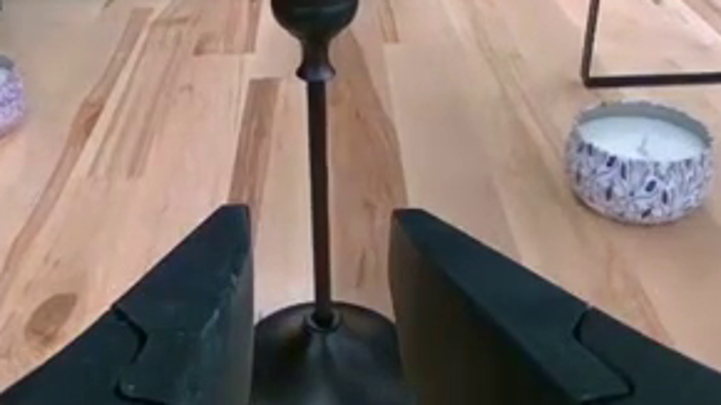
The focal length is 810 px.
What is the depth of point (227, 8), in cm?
64.4
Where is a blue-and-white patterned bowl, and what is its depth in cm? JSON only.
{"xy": [637, 187], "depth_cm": 34.8}
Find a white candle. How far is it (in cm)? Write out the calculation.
Pixel: (627, 135)
Opposite edges: (585, 137), (699, 137)
Size in pixels = 699 - 585 = 114 px
True size: about 4.9 cm
Distance = focal length * true size / size in pixels = 810 * 4.9 / 114 = 34.8 cm
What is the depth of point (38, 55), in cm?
58.9
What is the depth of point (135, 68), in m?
0.55
